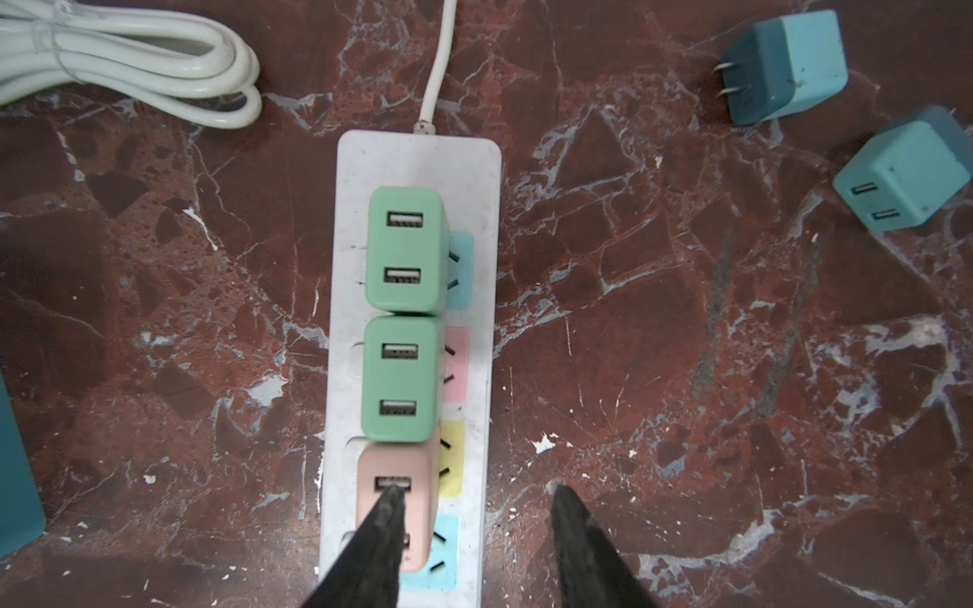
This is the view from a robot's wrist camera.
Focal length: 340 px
The forward offset of the teal plug at 782,68 from the gripper's fingertips along the approach axis is 14.3 cm.
The forward distance from the fingertips along the tool axis to the white power strip at 454,165 is 11.3 cm.
Before approaching the teal plug at 782,68, the arm must first move 15.9 cm right and 11.0 cm up.
In the camera picture, the jaws need to travel toward the white power strip at 454,165 by going up.
